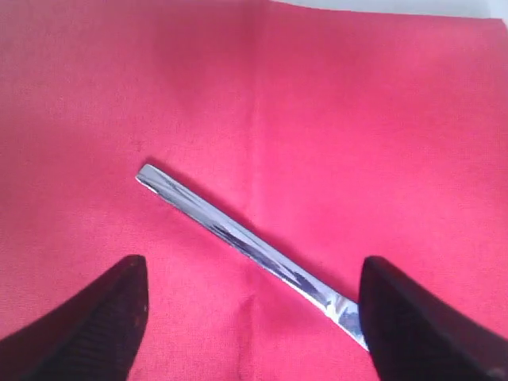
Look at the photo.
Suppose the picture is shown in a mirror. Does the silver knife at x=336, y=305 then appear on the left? yes
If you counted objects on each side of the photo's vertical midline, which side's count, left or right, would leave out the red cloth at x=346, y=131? left
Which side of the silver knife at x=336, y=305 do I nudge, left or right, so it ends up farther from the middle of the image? left
